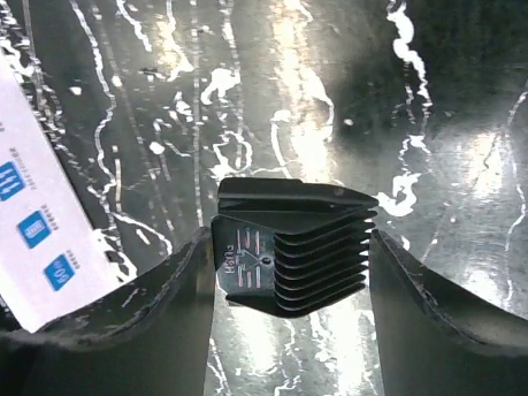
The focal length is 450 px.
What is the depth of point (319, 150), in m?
0.194
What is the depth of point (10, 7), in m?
0.208
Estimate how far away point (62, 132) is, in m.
0.239
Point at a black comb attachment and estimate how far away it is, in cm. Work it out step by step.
Location: (291, 237)
Endpoints: (279, 315), (299, 181)
Span in the image = √((299 − 279)² + (315 − 181)²) = 135 px
Real span ≈ 4.2 cm
Distance = focal length × real span ÷ span in the image = 450 × 4.2 ÷ 135 = 14.0 cm
